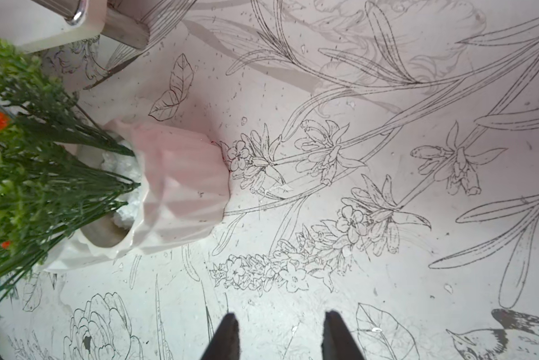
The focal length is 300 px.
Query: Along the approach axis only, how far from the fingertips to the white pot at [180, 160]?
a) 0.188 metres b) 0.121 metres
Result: b)
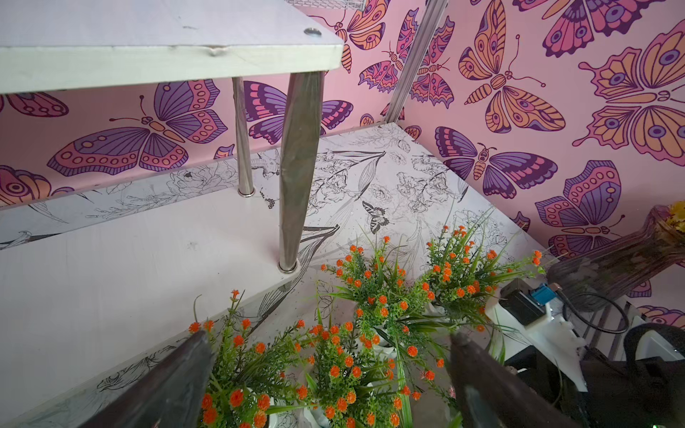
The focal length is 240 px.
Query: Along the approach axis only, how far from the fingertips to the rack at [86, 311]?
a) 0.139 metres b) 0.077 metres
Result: a)
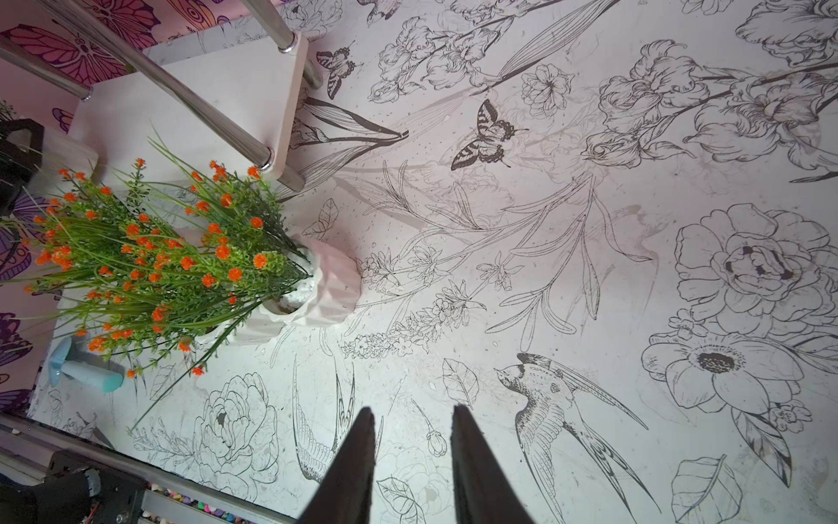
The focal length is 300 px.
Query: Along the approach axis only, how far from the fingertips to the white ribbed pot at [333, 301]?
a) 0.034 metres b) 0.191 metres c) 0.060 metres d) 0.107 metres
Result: b)
